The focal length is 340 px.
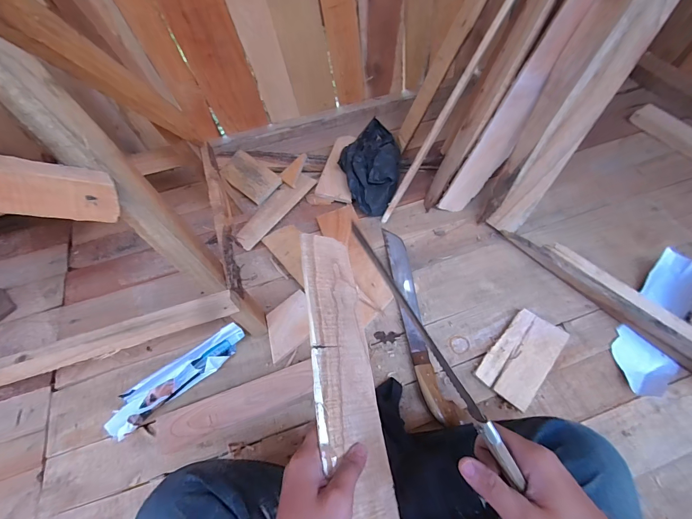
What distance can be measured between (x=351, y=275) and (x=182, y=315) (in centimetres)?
29.0

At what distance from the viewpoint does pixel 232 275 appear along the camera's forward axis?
551mm

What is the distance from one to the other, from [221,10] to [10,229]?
0.74m

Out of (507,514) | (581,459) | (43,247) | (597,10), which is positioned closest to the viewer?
(507,514)

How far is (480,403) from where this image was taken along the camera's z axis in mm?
611

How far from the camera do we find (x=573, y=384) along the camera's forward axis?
61.5 cm

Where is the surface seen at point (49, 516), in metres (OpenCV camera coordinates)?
(-0.488, 0.424, 0.554)

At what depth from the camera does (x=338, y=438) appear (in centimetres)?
32.2

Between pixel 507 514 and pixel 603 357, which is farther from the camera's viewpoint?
pixel 603 357

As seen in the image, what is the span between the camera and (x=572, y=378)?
2.036 ft

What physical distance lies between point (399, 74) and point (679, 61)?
0.88 metres

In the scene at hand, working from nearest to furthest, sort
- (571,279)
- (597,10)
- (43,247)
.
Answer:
1. (597,10)
2. (571,279)
3. (43,247)

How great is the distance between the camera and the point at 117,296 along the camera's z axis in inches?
29.39

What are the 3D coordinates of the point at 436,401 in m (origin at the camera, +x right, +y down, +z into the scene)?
(0.158, 0.248, 0.586)

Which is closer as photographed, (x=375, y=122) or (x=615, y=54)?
(x=615, y=54)

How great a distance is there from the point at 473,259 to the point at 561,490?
0.57 meters

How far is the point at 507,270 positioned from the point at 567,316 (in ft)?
0.47

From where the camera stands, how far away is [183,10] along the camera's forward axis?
2.364ft

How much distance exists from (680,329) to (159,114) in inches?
37.57

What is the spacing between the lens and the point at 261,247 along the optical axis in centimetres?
80.1

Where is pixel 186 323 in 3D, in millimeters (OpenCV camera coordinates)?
(-257, 103, 541)

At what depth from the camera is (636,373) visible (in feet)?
2.01

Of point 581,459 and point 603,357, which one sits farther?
point 603,357
